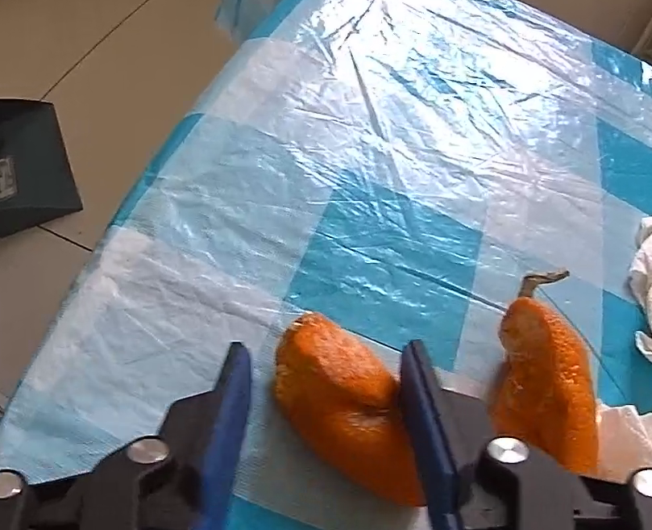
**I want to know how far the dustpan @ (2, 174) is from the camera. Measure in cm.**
61.6

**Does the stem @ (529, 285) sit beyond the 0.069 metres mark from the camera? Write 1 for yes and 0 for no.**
1

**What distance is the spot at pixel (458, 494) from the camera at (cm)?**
7.2

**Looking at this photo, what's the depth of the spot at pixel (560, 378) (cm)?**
11.3

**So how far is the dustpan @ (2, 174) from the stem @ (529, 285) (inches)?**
28.8

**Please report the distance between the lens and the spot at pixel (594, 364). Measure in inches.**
6.1

